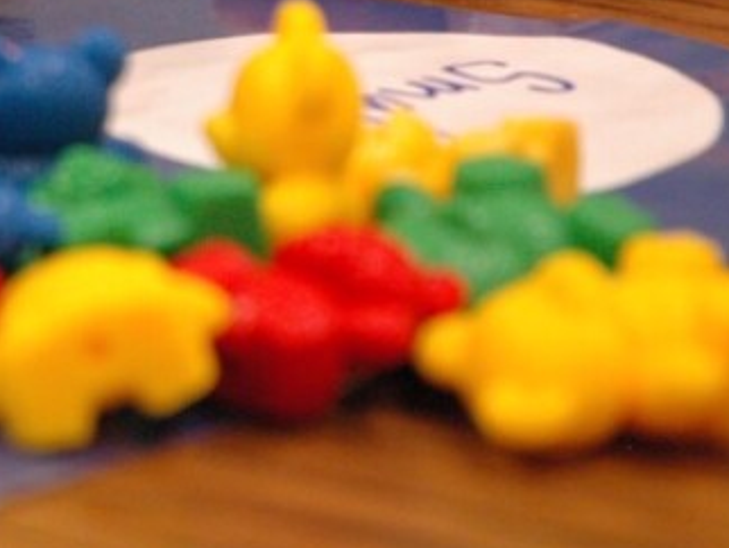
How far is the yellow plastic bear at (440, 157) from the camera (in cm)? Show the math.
Edges: (346, 162), (582, 156)
True size ≈ 3.2 cm
Size in the image = √((582 − 346)² + (162 − 156)²) = 236 px
Focal length ≈ 4960 px
Distance from the camera = focal length × true size / size in the image = 4960 × 3.2 / 236 = 67.3 cm
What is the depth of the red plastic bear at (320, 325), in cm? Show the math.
Edges: (194, 274), (449, 274)
True size ≈ 3.1 cm
Size in the image = 449 − 194 = 255 px
Distance from the camera = focal length × true size / size in the image = 4960 × 3.1 / 255 = 60.3 cm
